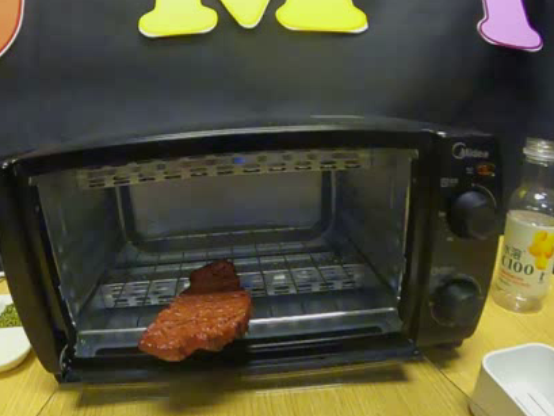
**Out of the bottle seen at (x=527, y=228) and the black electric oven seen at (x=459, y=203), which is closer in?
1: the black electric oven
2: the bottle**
1

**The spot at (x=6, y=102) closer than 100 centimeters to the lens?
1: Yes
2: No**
1

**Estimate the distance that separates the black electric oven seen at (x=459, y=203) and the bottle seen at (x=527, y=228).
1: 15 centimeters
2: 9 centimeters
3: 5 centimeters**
1

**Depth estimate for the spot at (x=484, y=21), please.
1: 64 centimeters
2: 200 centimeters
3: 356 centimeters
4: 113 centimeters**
1

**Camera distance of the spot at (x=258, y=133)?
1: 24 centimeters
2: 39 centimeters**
1

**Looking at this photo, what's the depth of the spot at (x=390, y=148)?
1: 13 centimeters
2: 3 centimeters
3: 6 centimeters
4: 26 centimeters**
4

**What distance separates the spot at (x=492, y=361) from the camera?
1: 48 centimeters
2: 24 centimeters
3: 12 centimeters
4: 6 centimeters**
2

